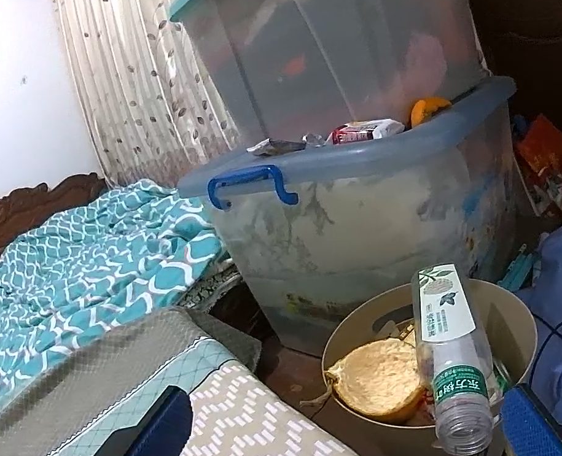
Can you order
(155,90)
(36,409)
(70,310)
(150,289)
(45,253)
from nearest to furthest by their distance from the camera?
(36,409)
(150,289)
(70,310)
(155,90)
(45,253)

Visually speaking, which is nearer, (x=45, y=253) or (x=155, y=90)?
(x=155, y=90)

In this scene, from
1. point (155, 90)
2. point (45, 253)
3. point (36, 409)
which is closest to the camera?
point (36, 409)

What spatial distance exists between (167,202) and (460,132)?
1.142 m

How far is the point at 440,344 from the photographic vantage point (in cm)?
25.5

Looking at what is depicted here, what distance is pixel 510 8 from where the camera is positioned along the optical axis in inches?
33.40

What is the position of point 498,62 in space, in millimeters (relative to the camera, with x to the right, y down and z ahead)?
(632, -543, 951)

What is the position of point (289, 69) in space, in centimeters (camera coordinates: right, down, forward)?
(0.5, -21.6, 48.3)

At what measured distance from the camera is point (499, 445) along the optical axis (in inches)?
11.45

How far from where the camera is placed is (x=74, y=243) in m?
1.904

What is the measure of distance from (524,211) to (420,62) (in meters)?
0.626

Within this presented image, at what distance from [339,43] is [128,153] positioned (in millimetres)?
1990

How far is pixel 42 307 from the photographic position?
1.191m

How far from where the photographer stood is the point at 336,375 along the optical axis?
328mm

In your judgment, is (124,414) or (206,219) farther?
(206,219)

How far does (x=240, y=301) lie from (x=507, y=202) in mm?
577

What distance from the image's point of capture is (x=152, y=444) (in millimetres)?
81

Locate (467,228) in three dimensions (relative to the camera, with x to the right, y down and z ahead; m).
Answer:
(0.256, -0.005, 0.479)

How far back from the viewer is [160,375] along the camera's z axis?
0.429 metres

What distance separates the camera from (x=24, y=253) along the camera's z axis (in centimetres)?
182.6

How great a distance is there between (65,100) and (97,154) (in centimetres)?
48.9

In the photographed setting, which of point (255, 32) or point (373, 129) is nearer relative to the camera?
point (373, 129)

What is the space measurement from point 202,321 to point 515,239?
706mm
